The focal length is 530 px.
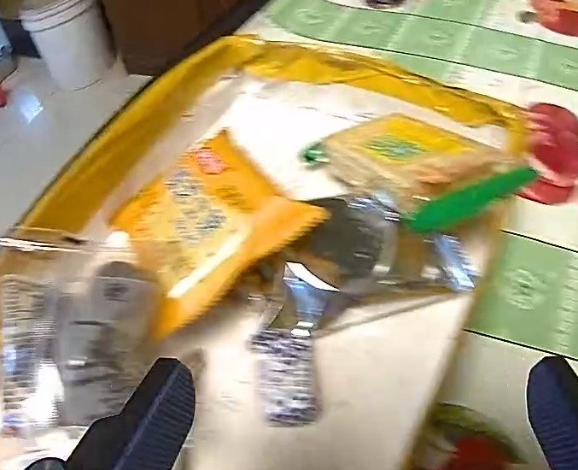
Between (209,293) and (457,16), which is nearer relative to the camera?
(209,293)

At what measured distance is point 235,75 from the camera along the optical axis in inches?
12.25

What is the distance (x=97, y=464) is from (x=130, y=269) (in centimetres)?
12.8

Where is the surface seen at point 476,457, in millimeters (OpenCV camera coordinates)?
(68, 85, 176)

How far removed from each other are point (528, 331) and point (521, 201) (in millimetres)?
76

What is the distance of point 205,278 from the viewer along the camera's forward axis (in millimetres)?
206

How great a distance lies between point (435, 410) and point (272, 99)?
0.209 m

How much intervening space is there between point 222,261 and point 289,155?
0.103 m

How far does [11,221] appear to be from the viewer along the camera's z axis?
1.436 metres

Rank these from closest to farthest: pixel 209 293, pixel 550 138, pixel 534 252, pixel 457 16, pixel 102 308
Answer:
1. pixel 102 308
2. pixel 209 293
3. pixel 534 252
4. pixel 550 138
5. pixel 457 16

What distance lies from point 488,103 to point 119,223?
195 mm

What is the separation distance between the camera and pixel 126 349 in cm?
17.5

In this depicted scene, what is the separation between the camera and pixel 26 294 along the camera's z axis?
179mm

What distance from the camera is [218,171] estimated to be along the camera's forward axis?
24.0 centimetres

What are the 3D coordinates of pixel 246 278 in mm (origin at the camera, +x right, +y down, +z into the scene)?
(-19, 19, 230)

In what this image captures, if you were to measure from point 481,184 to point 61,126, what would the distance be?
69.89 inches

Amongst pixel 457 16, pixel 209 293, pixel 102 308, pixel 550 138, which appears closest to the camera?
pixel 102 308

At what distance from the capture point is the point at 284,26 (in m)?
0.379

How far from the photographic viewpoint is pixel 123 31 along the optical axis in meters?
1.652

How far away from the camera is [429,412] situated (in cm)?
19.1

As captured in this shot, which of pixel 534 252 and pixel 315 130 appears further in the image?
pixel 315 130

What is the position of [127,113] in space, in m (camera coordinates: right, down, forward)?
(-0.086, -0.063, 0.262)

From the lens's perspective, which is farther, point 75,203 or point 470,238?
point 75,203
